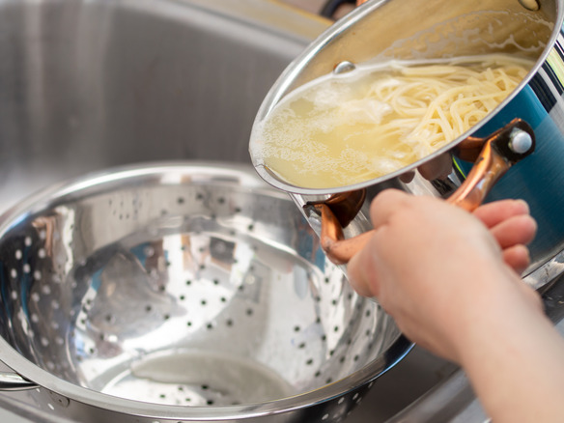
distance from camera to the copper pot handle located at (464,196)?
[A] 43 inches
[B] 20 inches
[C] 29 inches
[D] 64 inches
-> B
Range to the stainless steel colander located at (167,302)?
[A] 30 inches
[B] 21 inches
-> A
